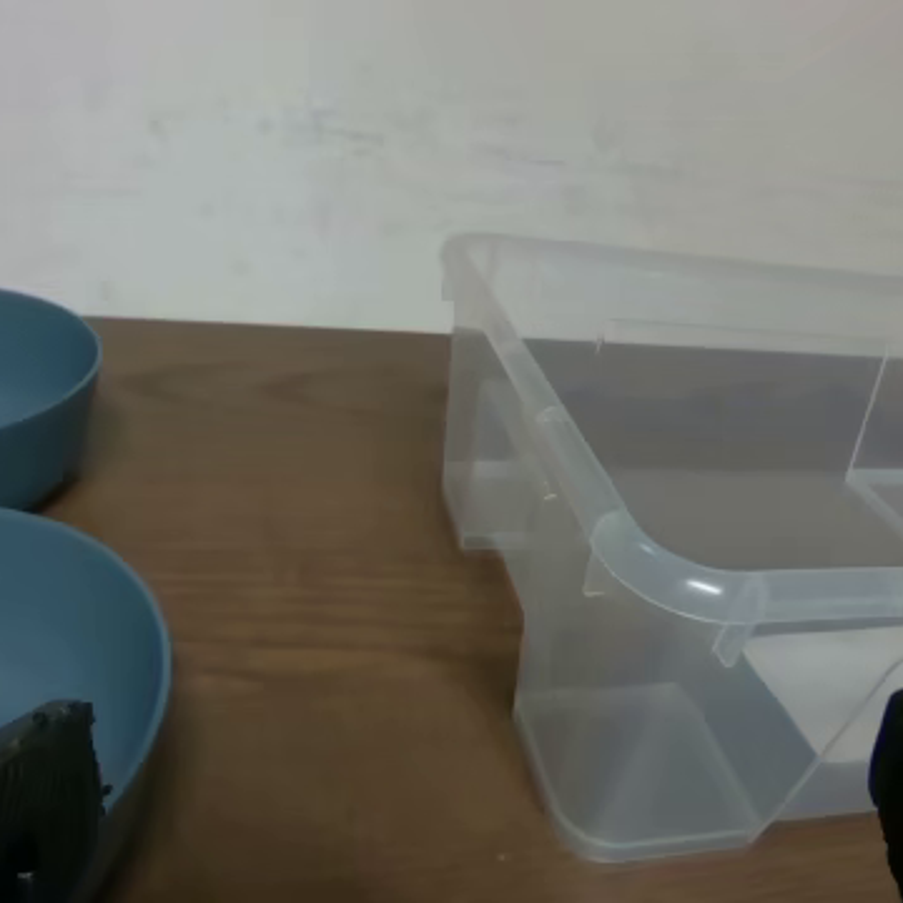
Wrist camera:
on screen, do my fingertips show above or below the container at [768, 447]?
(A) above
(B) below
B
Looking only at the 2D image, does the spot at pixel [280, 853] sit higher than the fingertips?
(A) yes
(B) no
B
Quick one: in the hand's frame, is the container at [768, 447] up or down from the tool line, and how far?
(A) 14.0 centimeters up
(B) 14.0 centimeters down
B
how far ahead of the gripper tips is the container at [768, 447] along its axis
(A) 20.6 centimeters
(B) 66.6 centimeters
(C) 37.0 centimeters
C
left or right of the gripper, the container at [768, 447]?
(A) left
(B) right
B
